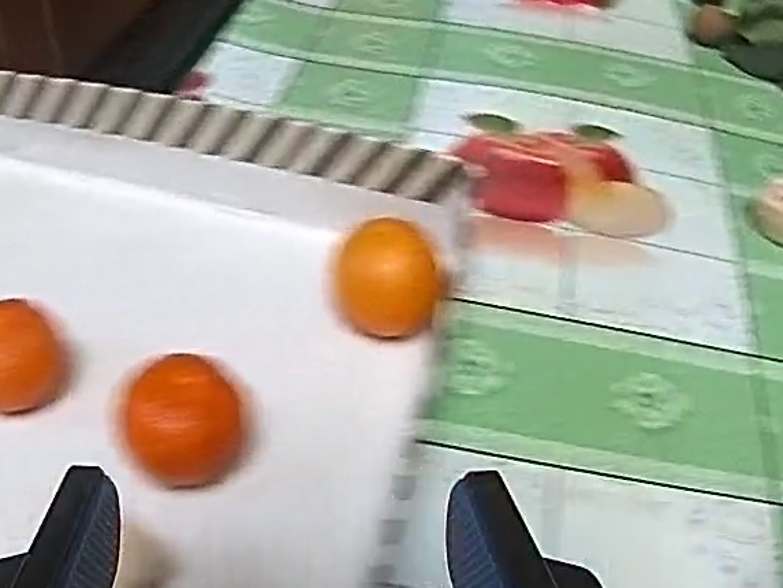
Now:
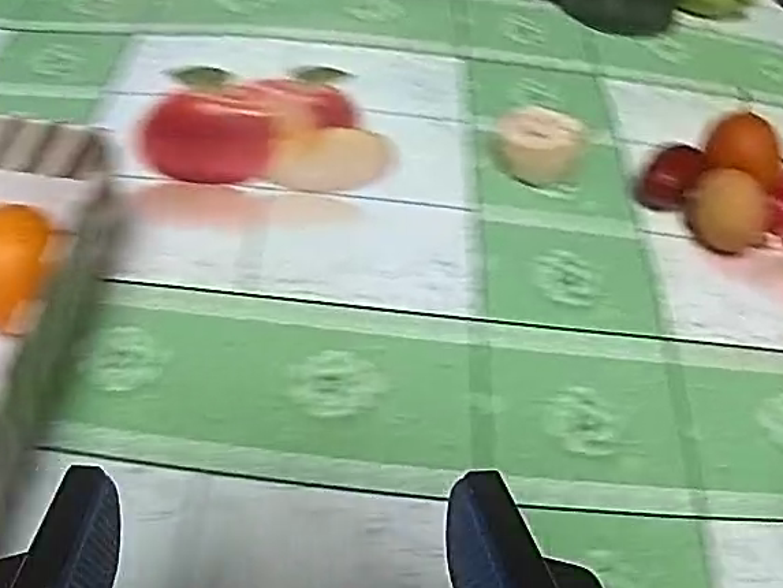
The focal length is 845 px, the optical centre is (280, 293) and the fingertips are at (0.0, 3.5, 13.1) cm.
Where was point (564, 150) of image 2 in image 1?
out of view
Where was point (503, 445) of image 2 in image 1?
out of view
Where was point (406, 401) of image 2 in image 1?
[708, 418]
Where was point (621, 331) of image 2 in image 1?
out of view
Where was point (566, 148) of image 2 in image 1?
out of view
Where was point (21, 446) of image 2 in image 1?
[418, 434]
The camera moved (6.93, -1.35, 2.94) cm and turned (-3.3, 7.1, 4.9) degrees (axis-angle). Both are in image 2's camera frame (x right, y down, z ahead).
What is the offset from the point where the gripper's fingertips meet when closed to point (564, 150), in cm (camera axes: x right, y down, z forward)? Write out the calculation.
Same point in image 1: out of view, so can't triangulate
Depth by eye ≈ 26.5 cm
Right of the camera ≈ 9.4 cm
Down from the camera ≈ -4.7 cm
From the fingertips = (right, down, depth) - fingertips = (9.4, -4.7, 26.5) - (0.0, 3.5, 13.1) = (9.4, -8.2, 13.4) cm
Between the fingers? no
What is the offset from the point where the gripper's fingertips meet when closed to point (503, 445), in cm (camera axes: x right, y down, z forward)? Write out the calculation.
Same point in image 1: out of view, so can't triangulate
Depth by eye ≈ 20.6 cm
Right of the camera ≈ 5.7 cm
Down from the camera ≈ 3.8 cm
From the fingertips = (right, down, depth) - fingertips = (5.7, 3.8, 20.6) - (0.0, 3.5, 13.1) = (5.7, 0.3, 7.5) cm
Between the fingers? no
